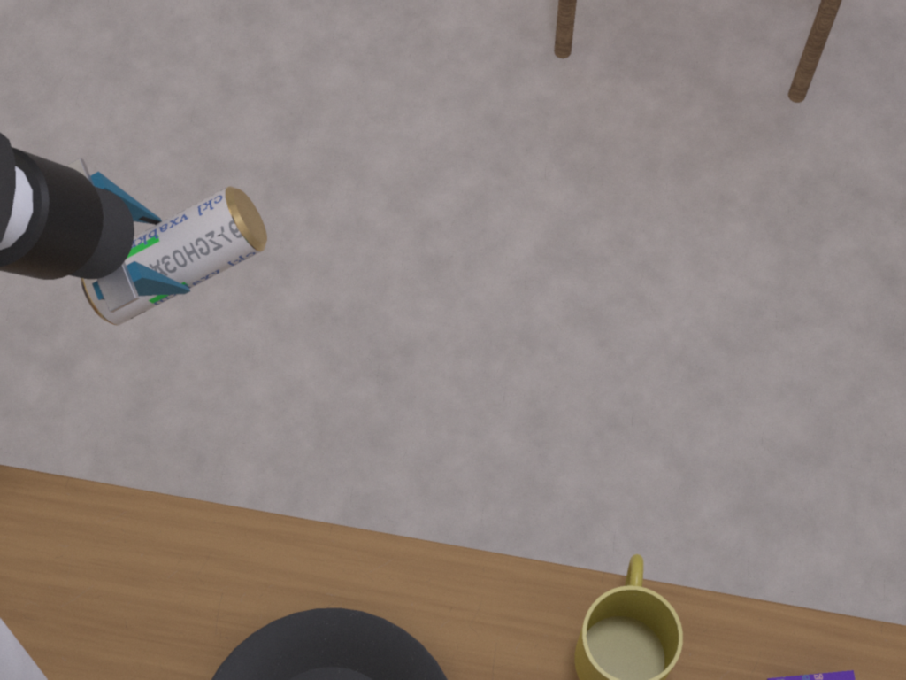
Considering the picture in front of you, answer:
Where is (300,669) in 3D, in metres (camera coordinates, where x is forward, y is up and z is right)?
(1.283, -0.276, -0.128)

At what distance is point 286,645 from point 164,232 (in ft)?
1.249

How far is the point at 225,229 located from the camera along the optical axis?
109.9 cm

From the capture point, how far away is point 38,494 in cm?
135.0

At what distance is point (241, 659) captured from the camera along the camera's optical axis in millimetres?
1276

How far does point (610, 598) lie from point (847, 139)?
54.64 inches

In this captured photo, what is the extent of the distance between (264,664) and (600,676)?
284 millimetres

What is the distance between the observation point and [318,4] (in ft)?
8.268

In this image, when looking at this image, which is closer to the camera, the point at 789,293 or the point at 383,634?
the point at 383,634

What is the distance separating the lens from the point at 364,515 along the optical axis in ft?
7.172

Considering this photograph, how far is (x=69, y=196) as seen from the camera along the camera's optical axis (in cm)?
91.9

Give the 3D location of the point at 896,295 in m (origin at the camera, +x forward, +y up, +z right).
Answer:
(2.308, 0.067, 0.668)

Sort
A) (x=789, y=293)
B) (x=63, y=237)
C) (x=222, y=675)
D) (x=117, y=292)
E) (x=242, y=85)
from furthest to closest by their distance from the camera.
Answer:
(x=242, y=85) → (x=789, y=293) → (x=222, y=675) → (x=117, y=292) → (x=63, y=237)

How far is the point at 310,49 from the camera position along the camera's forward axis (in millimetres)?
2487

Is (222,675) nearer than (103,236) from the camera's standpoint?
No

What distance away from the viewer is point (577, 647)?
1.258 meters

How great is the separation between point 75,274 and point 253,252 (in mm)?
162

